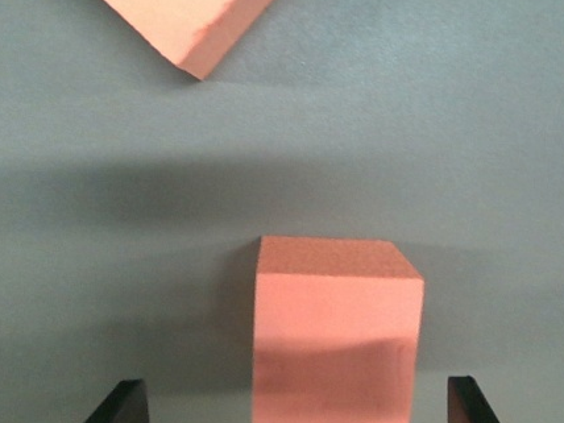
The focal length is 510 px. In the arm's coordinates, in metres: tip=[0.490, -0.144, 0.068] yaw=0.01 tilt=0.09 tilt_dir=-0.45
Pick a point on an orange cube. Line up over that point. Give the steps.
Orange cube: at (338, 338)
Where the gripper would land: (296, 361)
Error right in the picture ≈ 0.015 m
Error up in the picture ≈ 0.009 m
Picture right, in the arm's axes = (cos(yaw), sin(yaw)) = (cos(0.01), sin(0.01)) = (1.000, 0.010)
Picture up, in the arm's axes = (-sin(yaw), cos(yaw)) = (-0.010, 1.000)
Move = error right × picture right + error up × picture up = 0.015 × (1.000, 0.010) + 0.009 × (-0.010, 1.000) = (0.015, 0.009) m
New position = tip + move = (0.490, -0.144) + (0.015, 0.009) = (0.505, -0.135) m
Length of the move = √(0.015² + 0.009²) = 0.017 m
Lined up before moving (within 0.02 m)? 0.017 < 0.02, so yes
